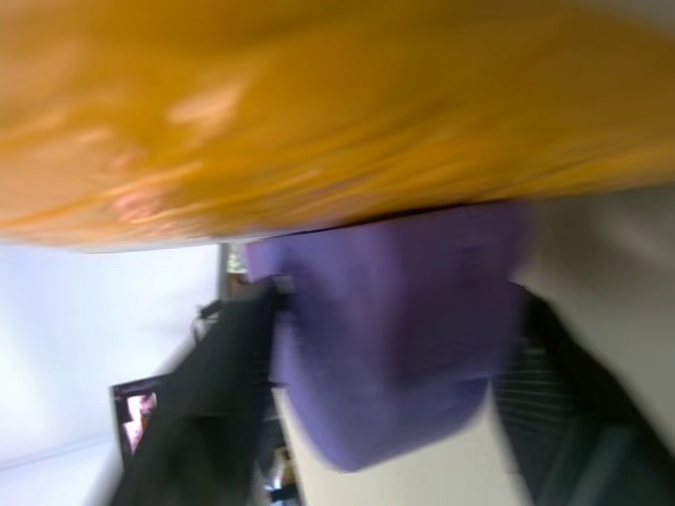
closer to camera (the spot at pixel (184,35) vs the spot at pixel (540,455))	the spot at pixel (184,35)
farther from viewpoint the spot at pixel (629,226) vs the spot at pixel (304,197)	the spot at pixel (629,226)
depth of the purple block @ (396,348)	6.7 centimetres
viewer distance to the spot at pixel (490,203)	6.5 centimetres
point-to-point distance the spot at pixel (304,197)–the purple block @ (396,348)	2.8 centimetres
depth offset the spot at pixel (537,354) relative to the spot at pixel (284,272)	-2.1 centimetres
